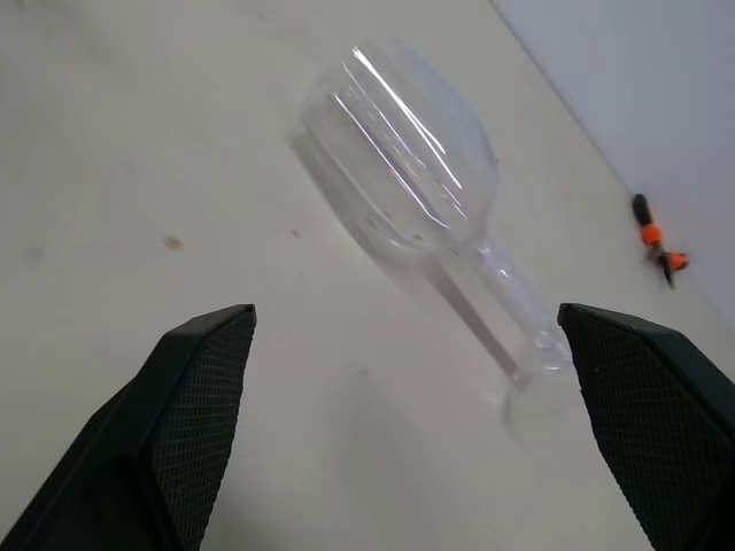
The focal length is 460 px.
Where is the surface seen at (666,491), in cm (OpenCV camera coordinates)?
(4.7, 3.3, 6.7)

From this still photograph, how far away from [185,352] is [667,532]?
78 mm

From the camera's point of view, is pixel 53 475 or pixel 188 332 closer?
pixel 53 475

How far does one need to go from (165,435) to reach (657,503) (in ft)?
0.243

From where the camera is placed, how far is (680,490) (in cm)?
6.5

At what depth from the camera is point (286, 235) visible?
0.727ft

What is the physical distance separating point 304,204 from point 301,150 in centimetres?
3.7

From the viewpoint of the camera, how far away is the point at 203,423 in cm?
7.3

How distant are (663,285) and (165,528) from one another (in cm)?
68.8

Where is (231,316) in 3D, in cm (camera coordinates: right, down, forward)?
(-2.5, 0.9, 9.1)

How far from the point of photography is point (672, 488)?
0.217 ft

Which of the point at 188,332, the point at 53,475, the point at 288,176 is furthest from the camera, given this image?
the point at 288,176

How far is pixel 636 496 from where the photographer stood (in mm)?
74

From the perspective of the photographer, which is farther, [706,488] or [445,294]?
[445,294]

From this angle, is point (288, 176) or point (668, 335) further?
point (288, 176)

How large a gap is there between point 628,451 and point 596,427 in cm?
1.1

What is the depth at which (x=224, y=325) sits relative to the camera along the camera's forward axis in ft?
0.278

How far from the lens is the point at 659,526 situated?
69mm

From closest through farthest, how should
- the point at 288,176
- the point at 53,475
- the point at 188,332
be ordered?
the point at 53,475, the point at 188,332, the point at 288,176

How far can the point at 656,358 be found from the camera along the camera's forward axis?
2.73 inches

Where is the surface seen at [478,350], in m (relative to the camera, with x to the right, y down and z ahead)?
(0.072, 0.046, 0.271)

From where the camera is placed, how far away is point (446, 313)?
10.62 inches

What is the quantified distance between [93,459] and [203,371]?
20 mm
